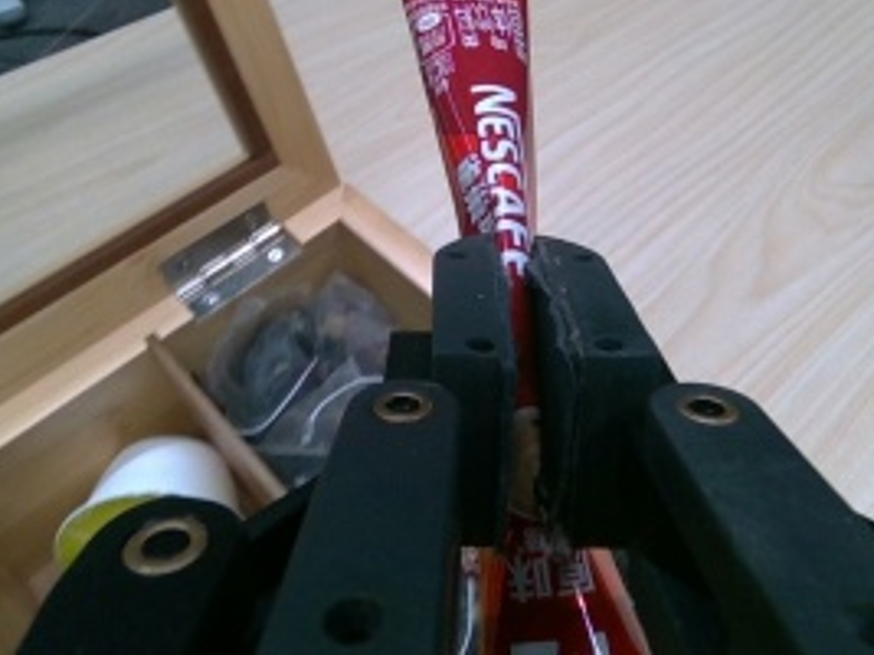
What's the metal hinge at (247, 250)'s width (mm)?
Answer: 20 millimeters
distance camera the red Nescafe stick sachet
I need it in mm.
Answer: 87 millimeters
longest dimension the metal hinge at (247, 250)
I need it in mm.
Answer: 38 millimeters
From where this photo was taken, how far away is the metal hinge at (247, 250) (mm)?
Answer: 223 millimeters
